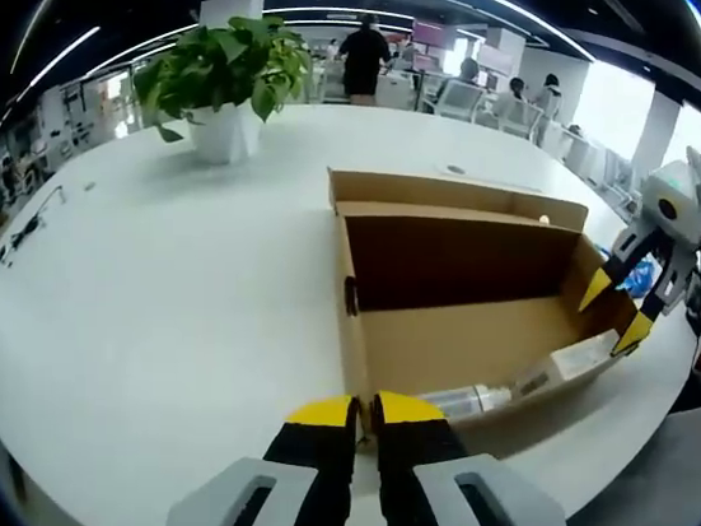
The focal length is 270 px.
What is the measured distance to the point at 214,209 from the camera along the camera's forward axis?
1.173 ft

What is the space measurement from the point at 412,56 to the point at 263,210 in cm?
342.2

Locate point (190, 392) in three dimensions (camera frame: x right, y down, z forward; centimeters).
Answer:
(-13.4, 10.4, 17.4)

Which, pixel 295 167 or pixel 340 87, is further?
pixel 340 87

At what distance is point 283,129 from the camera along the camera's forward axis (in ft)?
2.108

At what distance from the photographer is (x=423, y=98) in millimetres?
2422

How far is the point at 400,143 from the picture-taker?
1.998ft

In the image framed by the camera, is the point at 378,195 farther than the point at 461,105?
No

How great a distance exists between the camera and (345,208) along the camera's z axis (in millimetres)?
330

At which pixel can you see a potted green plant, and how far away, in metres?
(223, 80), 0.324 metres

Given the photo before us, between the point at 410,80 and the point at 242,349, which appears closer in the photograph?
the point at 242,349

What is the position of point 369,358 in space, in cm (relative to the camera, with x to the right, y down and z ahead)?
(1.5, 7.8, 21.0)

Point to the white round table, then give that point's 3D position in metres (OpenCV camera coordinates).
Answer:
[153,316], at (-0.207, 0.052, 0.221)

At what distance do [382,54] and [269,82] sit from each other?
2.535m

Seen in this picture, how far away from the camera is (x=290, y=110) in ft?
2.724

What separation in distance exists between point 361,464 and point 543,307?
268mm

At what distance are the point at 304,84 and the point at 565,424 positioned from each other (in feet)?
2.166

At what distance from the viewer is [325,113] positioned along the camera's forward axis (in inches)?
30.96

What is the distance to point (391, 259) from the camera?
0.228 metres
